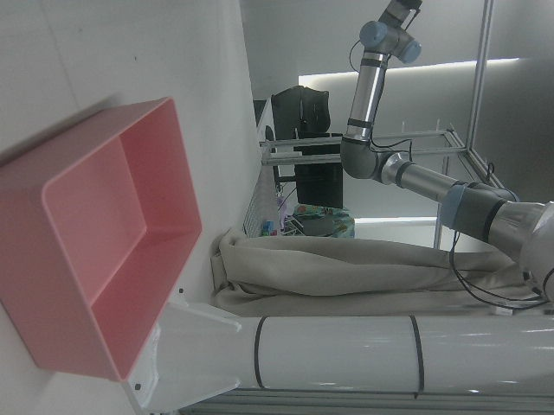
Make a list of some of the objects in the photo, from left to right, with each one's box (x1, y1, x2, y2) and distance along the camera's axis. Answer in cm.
pink plastic box: [0, 99, 201, 380], 57.1 cm
beige cloth: [212, 230, 529, 316], 102.4 cm

